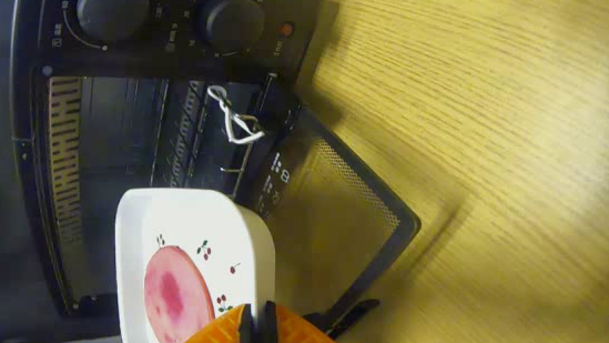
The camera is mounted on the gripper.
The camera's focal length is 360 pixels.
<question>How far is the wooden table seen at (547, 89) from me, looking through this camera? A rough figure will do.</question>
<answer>It's about 13cm away.</answer>
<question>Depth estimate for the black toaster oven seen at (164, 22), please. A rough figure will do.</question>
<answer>It's about 16cm away.</answer>
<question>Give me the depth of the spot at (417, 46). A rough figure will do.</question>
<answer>It's roughly 18cm from the lens.</answer>
